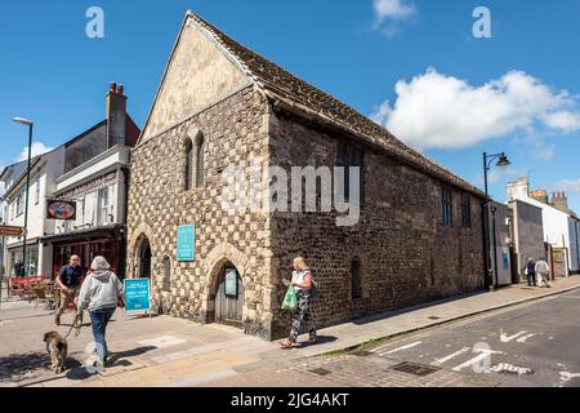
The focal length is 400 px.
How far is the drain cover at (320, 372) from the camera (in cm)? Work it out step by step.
Edges: (311, 370), (329, 373)
Real size ≈ 28.9 cm
Size in pixels = √((329 − 311)² + (373 − 370)²) = 18 px
Distance = focal length × real size ÷ size in pixels = 400 × 28.9 ÷ 18 = 642.2 cm
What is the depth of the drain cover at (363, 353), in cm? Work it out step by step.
Edges: (352, 352), (372, 353)
Real size ≈ 38.3 cm
Size in pixels = √((372 − 352)² + (353 − 352)²) = 20 px
Distance = focal length × real size ÷ size in pixels = 400 × 38.3 ÷ 20 = 766.0 cm
